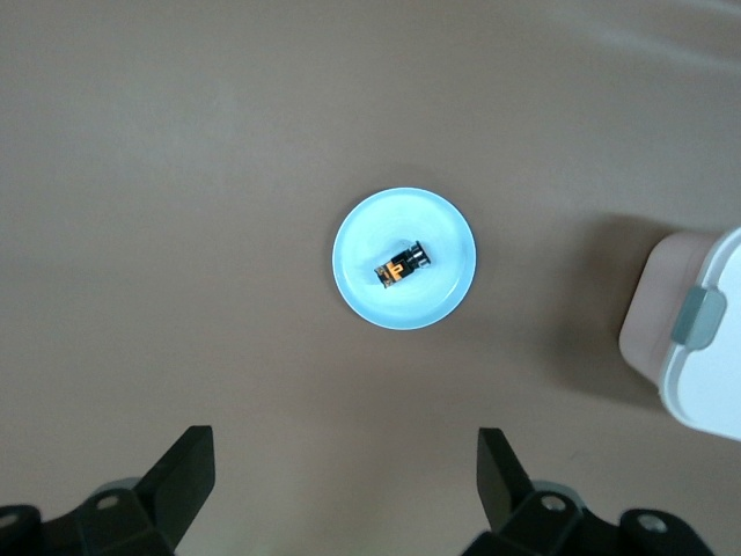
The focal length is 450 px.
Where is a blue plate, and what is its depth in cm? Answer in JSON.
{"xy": [395, 219], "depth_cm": 58.4}
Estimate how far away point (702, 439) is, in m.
0.665
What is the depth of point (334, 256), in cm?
58.1
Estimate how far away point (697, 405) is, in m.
0.483
